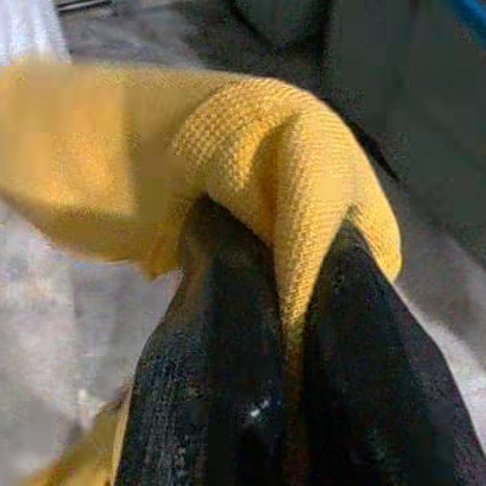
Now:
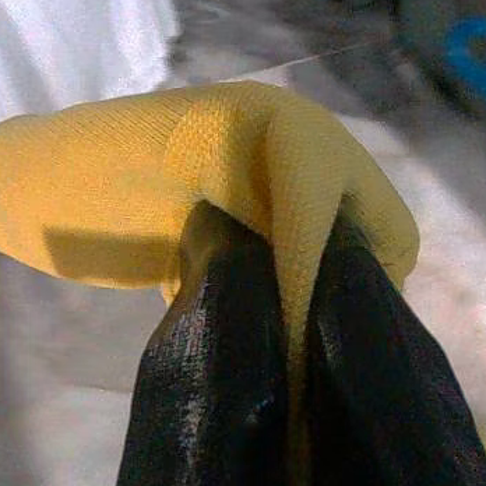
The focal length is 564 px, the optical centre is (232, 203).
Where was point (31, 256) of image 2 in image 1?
moved
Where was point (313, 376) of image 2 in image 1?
on the gripper
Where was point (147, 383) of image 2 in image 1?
on the gripper
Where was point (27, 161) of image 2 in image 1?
moved
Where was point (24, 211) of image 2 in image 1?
moved
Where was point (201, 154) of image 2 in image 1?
moved
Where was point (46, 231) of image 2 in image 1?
moved
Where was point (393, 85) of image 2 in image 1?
hidden
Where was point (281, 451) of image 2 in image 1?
on the gripper
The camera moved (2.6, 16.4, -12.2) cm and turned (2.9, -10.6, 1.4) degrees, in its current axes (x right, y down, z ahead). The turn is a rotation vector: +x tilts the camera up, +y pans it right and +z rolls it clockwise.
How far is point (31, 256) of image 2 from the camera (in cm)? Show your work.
In image 1: it moved, so can't triangulate
Depth ≈ 12.2 cm
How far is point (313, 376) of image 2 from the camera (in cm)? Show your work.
In image 1: it moves with the camera, so can't triangulate
Depth ≈ 6.1 cm
